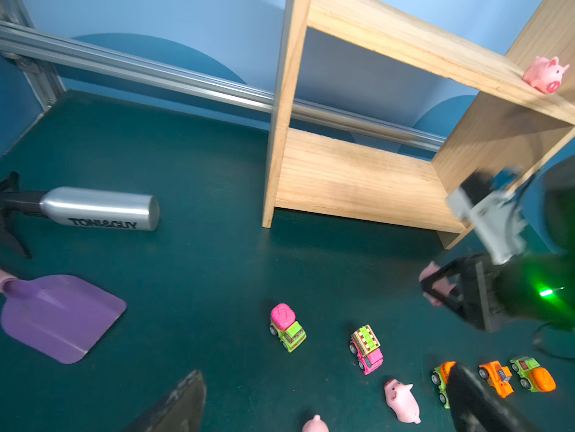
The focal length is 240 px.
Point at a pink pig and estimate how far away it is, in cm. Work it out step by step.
Location: (543, 75)
Edges: (532, 63), (561, 82)
Size in the image = √((561 - 532)² + (82 - 63)²) = 35 px
Physical size ≈ 4.0 cm
Depth = focal length × physical size / size in the image = 240 × 4.0 / 35 = 27.4 cm
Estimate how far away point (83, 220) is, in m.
0.303
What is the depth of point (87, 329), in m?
0.253
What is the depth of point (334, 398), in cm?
29.5
